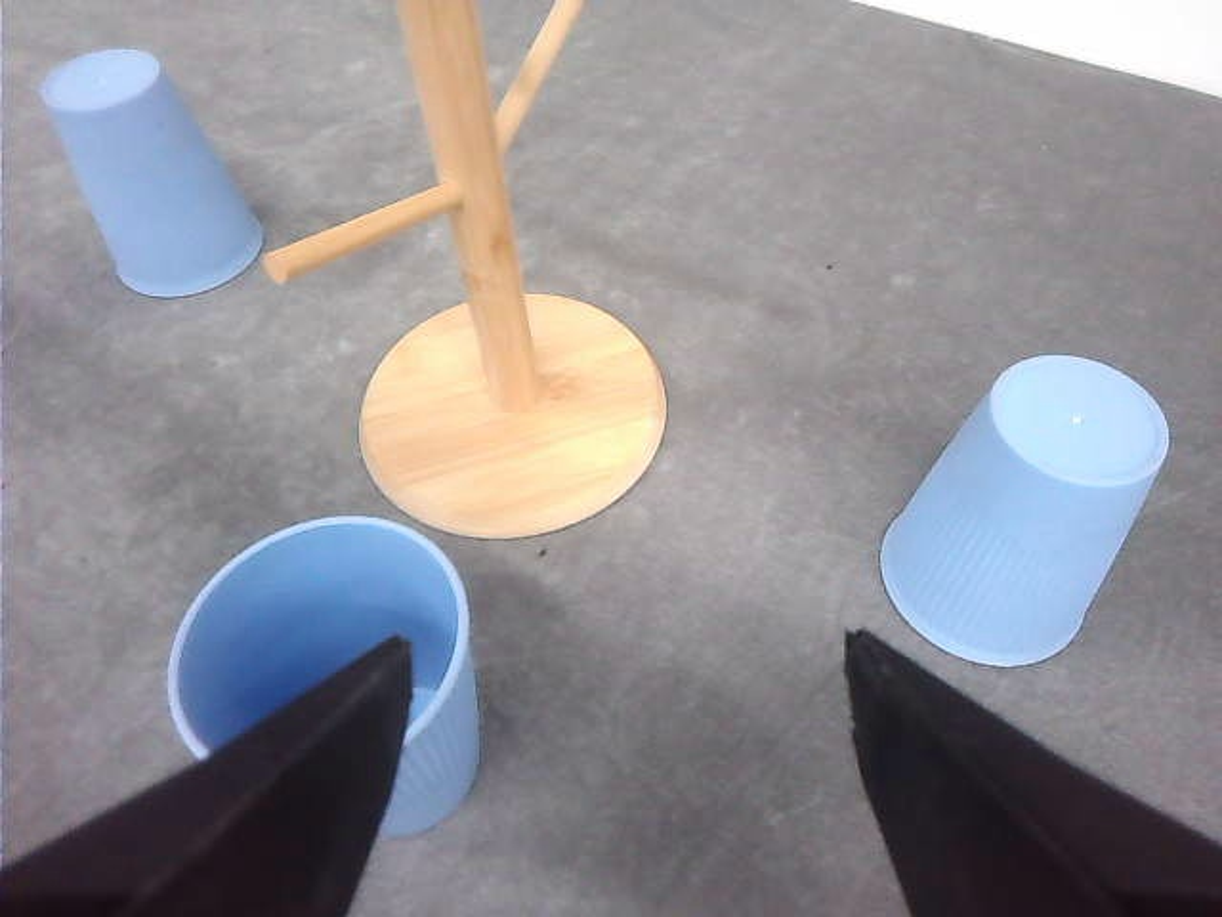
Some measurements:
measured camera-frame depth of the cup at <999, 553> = 0.31 meters
